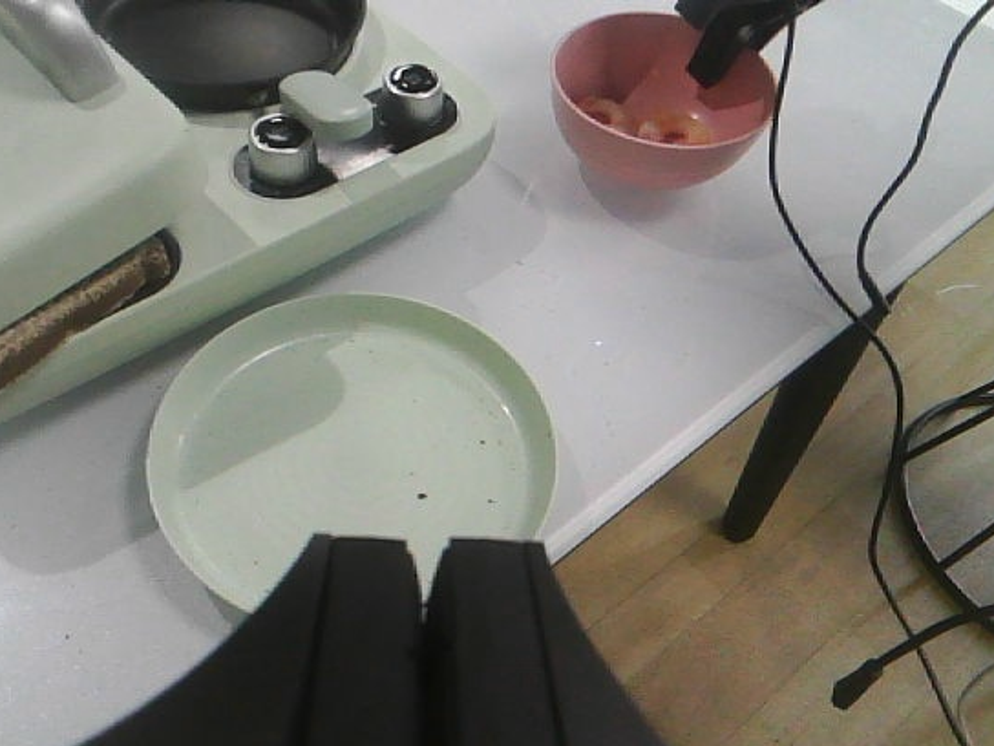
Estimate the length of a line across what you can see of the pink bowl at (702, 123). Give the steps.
Physical span ≈ 13.6 cm
Edges: (552, 100), (773, 100)
Apparent span = 773 − 552 = 221 px
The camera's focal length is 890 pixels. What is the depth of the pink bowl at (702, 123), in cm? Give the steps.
Distance = focal length × physical span / apparent span = 890 × 13.6 / 221 = 54.8 cm
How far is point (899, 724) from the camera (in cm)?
116.8
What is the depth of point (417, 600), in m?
0.10
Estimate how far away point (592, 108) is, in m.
0.57
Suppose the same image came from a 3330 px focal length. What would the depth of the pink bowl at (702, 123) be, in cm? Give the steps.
Distance = focal length × physical span / apparent span = 3330 × 13.6 / 221 = 204.9 cm
